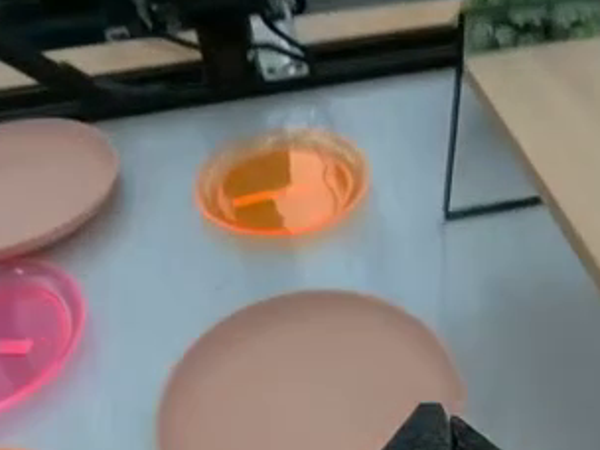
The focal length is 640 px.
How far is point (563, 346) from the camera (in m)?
0.445
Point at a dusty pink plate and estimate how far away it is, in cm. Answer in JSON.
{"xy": [300, 381], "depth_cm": 43.2}
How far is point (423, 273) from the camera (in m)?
0.495
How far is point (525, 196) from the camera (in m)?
0.551
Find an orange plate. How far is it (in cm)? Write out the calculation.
Pixel: (283, 184)
Opposite edges: (197, 188), (366, 178)
Size in pixels = sqrt((366 - 197)^2 + (188 - 178)^2) = 169 px
Actual size ≈ 14.9 cm
Depth = focal length * actual size / size in pixels = 640 * 14.9 / 169 = 56.4 cm
